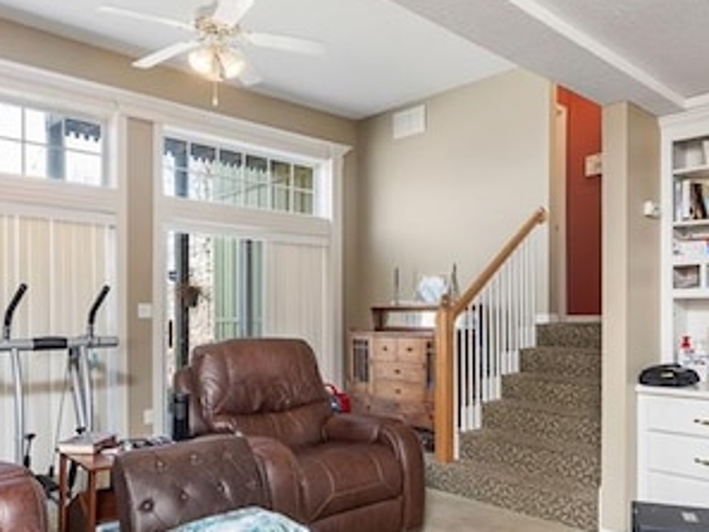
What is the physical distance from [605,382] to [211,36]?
9.15 ft

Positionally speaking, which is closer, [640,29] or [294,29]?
[640,29]

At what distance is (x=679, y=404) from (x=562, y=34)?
1.97 metres

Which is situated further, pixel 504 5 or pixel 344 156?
pixel 344 156

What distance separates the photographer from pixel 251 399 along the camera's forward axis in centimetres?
365

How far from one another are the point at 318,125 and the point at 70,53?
2349 mm

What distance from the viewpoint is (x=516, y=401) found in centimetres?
455

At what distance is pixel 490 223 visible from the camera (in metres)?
5.44

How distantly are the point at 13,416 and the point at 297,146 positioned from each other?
3221 millimetres

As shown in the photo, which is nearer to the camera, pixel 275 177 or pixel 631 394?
pixel 631 394

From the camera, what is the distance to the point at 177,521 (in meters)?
2.17

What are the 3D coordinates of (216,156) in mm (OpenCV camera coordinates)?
(-1186, -927, 5324)

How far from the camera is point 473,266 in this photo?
5.55 m

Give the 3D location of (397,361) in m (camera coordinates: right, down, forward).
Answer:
(0.33, 0.76, 5.01)

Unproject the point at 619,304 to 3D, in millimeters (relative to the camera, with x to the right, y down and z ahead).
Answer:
(1445, 213, 3514)

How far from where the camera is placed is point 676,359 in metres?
3.78

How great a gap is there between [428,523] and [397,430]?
0.61 m

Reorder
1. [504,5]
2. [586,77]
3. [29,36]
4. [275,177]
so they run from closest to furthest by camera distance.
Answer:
[504,5], [586,77], [29,36], [275,177]

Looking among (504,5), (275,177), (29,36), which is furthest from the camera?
(275,177)

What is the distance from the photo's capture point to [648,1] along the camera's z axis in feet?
8.47

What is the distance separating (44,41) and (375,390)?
353cm

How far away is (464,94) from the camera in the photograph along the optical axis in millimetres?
5631

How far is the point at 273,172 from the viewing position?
579cm
